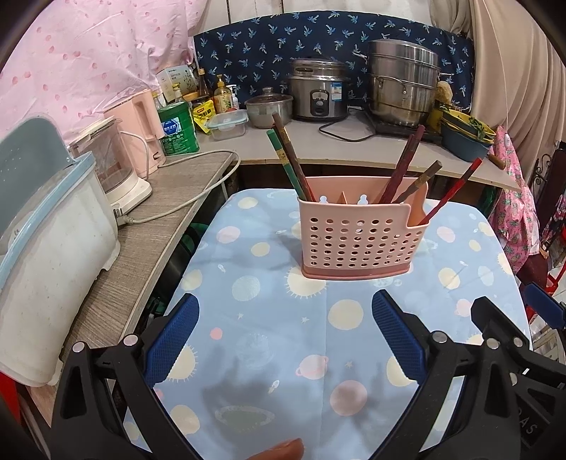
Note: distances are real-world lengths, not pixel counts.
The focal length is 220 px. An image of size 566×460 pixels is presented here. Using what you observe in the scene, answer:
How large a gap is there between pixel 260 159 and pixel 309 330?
18.15 inches

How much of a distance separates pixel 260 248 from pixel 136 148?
0.437 metres

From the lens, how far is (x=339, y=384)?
21.4cm

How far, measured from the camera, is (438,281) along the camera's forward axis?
0.293 meters

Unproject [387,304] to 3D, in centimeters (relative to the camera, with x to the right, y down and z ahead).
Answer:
(5.0, 3.6, 9.3)

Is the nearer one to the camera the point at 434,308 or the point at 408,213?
the point at 408,213

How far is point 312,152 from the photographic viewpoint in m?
0.582

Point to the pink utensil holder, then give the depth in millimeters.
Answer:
[361, 234], 261 millimeters

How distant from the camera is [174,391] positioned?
0.212 m

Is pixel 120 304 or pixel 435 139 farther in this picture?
pixel 435 139

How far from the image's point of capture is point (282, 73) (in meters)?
0.876

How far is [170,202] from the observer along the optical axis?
0.418 m

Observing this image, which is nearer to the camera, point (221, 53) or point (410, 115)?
point (410, 115)

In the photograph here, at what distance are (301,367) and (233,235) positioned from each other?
273 mm

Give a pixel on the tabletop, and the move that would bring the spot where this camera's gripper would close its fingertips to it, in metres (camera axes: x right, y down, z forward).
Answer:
(269, 318), offset (-0.021, 0.093, 0.163)

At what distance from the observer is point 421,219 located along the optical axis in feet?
0.891

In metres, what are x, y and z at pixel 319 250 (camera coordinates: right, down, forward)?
(0.049, 0.029, 0.294)

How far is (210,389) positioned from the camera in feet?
0.717

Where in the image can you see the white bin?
(50,269)

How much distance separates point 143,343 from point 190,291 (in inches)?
11.63
